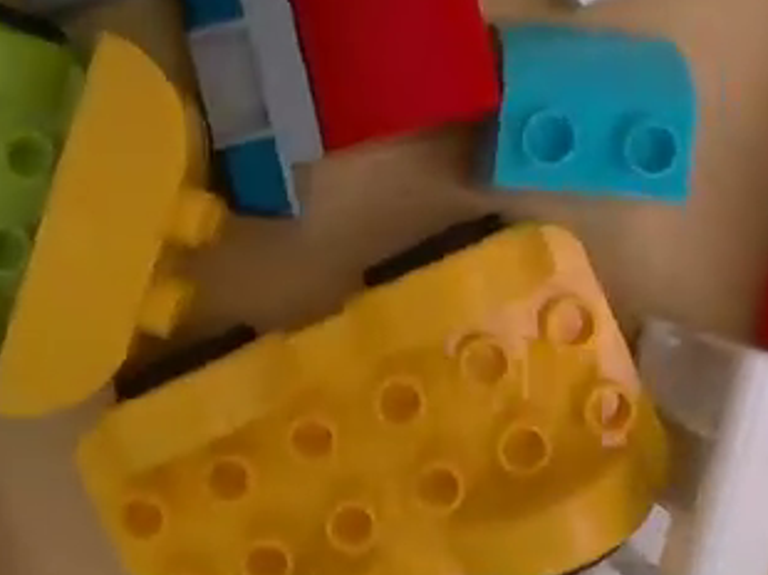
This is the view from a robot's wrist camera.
<question>If a spotlight crossed the photo starting at the left edge, would it light the curved yellow block seen at (x=130, y=204) after or before lighting the centre?</question>
<answer>Before.</answer>
<question>For a person facing the camera, which one is on their left, the teal block seen at (x=598, y=105) or the curved yellow block seen at (x=130, y=204)?</question>
<answer>The teal block.</answer>
<question>To slide the teal block seen at (x=598, y=105) toward the centre of the photo, which side of it should you push on, right or left?</question>
<answer>Right.</answer>
